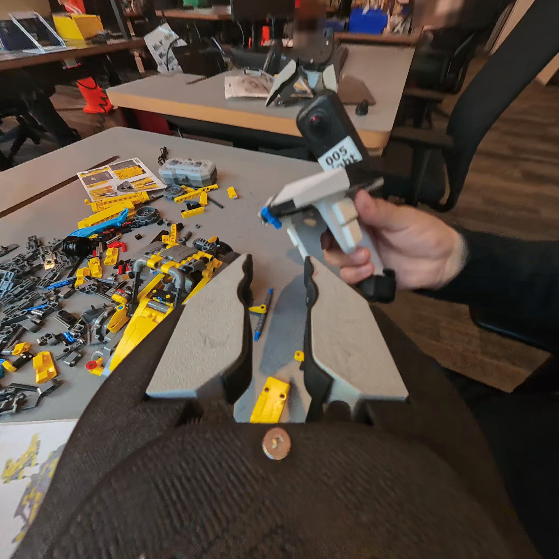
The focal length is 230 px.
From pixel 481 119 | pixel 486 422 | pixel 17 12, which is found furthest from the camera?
pixel 17 12

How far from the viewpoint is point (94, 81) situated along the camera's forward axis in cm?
246.1

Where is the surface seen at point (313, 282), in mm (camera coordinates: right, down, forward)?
(15, 1, 106)

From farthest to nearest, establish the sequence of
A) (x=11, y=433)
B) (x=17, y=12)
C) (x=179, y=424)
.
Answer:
(x=17, y=12), (x=11, y=433), (x=179, y=424)

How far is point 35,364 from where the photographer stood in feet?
0.778

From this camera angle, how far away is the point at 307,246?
19.1cm

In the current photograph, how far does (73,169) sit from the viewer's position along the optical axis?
0.521 meters

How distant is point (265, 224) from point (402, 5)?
11.044 feet

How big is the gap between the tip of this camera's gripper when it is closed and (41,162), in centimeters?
71.8

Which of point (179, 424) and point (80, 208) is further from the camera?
point (80, 208)

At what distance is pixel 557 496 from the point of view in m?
0.160

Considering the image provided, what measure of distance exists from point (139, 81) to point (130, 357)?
966 millimetres

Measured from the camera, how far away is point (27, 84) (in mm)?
1291

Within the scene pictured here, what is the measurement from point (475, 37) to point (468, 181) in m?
1.294

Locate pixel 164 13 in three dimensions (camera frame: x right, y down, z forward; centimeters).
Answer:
(-115.5, -268.1, 236.4)

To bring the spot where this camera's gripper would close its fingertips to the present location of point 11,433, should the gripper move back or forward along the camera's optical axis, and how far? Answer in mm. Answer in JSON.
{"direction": "forward", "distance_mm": 52}

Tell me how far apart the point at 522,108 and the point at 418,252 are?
15.615 ft

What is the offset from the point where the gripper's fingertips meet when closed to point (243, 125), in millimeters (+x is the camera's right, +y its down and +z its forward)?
(-84, -351, 403)

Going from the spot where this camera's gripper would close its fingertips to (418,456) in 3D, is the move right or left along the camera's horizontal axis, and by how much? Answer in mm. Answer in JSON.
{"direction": "right", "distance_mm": 29}

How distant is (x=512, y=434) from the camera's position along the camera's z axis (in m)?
0.207

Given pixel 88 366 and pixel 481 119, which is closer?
pixel 88 366

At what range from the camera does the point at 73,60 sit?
146.0 centimetres

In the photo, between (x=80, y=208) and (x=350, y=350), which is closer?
(x=350, y=350)

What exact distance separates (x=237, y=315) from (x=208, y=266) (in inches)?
6.87

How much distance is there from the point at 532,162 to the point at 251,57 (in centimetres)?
269.8

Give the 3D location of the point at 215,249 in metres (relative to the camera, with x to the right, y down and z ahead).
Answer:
(-0.075, -0.036, 0.274)

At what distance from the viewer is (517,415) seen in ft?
0.728
